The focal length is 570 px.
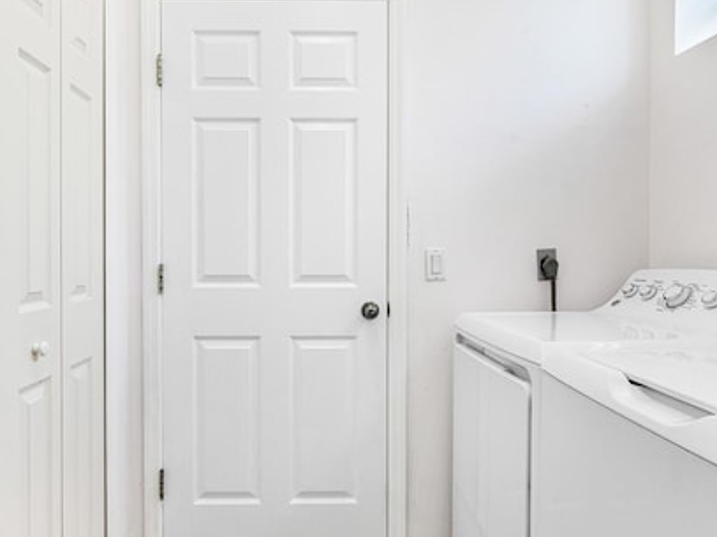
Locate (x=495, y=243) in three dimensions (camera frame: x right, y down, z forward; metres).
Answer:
(0.47, -0.09, 2.00)

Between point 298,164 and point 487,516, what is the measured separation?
1.22m

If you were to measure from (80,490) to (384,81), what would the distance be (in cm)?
158

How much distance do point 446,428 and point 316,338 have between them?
0.55m

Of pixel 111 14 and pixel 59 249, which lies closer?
pixel 59 249

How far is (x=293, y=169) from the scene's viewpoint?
6.35 ft

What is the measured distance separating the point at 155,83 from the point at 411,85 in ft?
2.85

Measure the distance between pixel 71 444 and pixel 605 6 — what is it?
7.21 feet

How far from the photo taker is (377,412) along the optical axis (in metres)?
1.97

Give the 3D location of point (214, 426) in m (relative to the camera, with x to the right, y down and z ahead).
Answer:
(-0.50, 0.54, 1.94)

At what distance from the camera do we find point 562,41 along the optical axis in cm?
200

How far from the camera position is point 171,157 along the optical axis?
1915 mm

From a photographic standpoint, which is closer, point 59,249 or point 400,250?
point 59,249

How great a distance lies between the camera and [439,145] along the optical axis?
1.98 m

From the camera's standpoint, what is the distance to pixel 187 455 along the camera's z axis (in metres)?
1.93

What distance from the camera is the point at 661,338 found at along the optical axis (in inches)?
49.3

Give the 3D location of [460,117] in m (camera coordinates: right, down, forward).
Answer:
(0.35, -0.52, 1.98)

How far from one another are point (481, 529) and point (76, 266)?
4.37 ft

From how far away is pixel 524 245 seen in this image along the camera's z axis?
6.59ft

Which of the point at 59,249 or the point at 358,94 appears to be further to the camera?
the point at 358,94

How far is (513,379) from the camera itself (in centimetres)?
135
